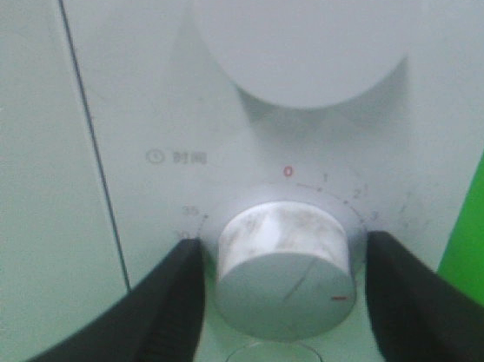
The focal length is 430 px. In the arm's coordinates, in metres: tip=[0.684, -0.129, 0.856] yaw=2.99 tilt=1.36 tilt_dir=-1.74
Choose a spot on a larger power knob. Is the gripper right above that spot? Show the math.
Larger power knob: at (304, 29)
Going straight down, the gripper lands at: (279, 263)
Gap right in the image ~ -0.006 m (as if seen from straight overhead; perspective puts the point's pixel right of the landing spot)
Gap up in the image ~ -0.014 m (as if seen from straight overhead; perspective puts the point's pixel above the landing spot)
Image right, in the arm's axes = (cos(yaw), sin(yaw)) = (cos(2.99), sin(2.99)) = (-0.989, 0.151)
Image up, in the arm's axes = (-sin(yaw), cos(yaw)) = (-0.151, -0.989)
Move = gap right * image right + gap up * image up = -0.006 * (-0.989, 0.151) + (-0.014) * (-0.151, -0.989) = (0.008, 0.013) m
New position = tip + move = (0.684, -0.129) + (0.008, 0.013) = (0.692, -0.116) m
Length of the move = sqrt(0.008**2 + 0.013**2) = 0.015 m
Lined up (within 0.02 m)? 0.015 < 0.02, so yes
